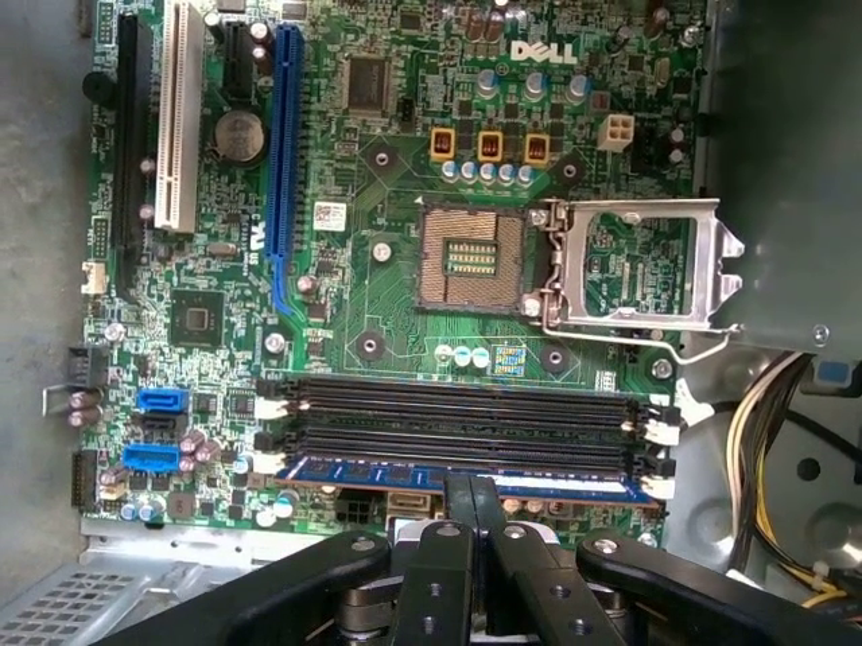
The ram @ (415, 475) is at a depth of 8in.
Between the ram @ (415, 475) and the open CPU socket @ (472, 256), the distance is 3in.
